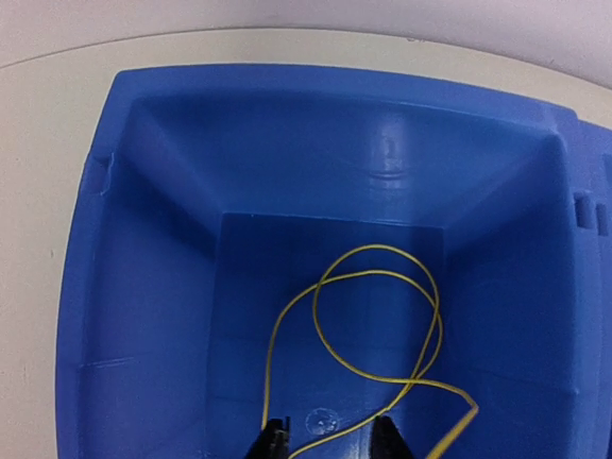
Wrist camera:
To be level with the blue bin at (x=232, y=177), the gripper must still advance 84 mm.
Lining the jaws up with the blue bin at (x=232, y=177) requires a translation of 41 mm left and 52 mm up.
